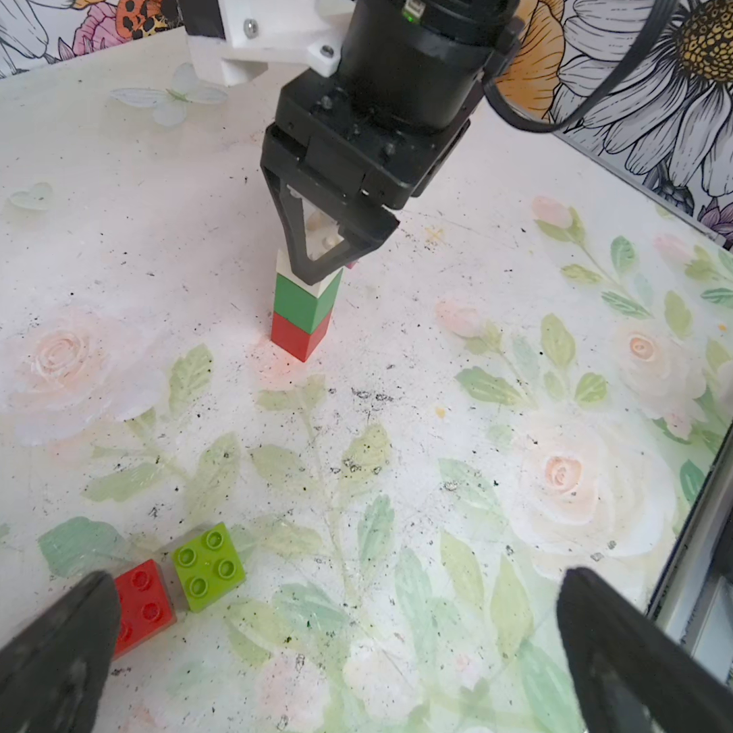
The remaining forward travel before the fingers are even with the green brick at (207,563) is 10.6 cm.
In the left-right direction, the green brick at (207,563) is displaced from the claw by 7.4 cm to the left.
